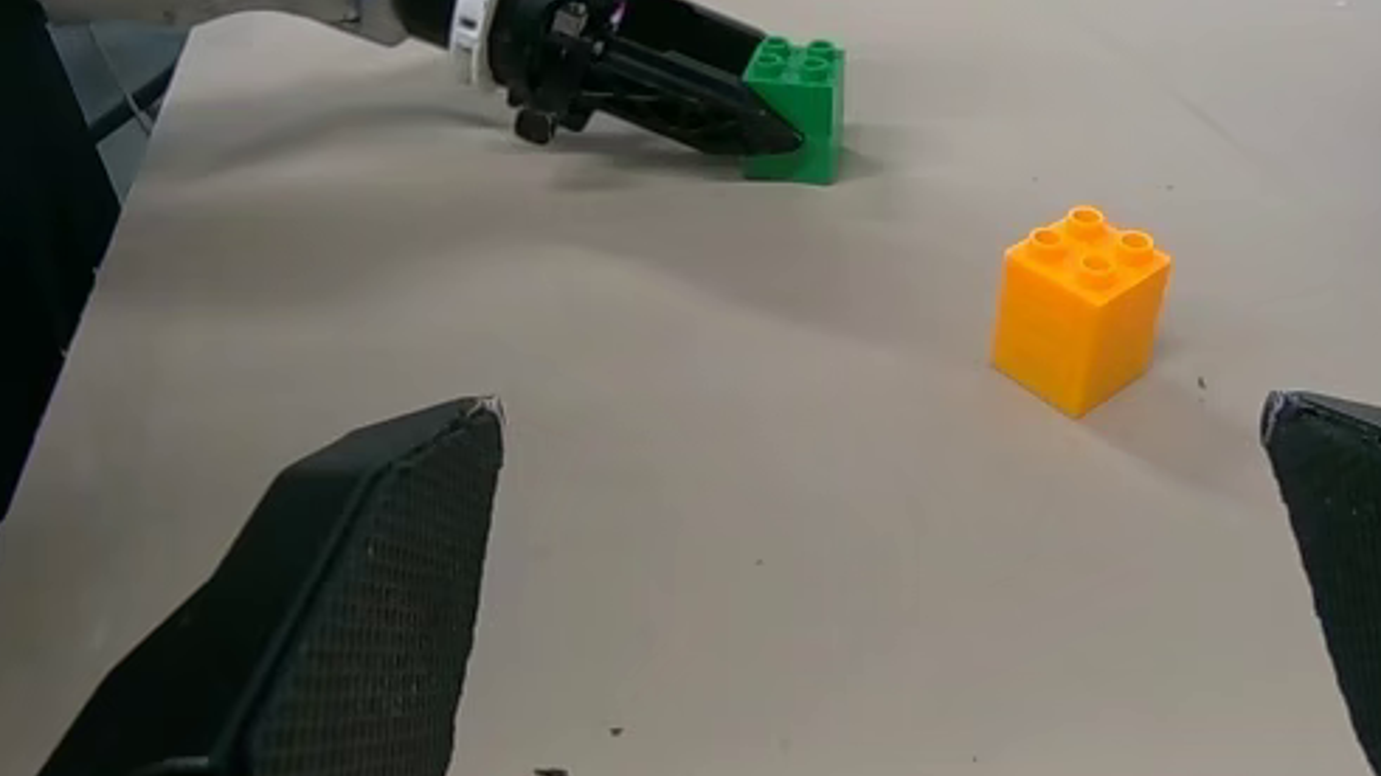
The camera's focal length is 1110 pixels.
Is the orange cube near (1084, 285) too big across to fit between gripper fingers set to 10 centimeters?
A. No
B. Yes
A.
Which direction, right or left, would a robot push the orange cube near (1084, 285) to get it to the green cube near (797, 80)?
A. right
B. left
B.
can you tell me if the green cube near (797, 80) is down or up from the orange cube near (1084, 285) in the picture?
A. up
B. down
A.
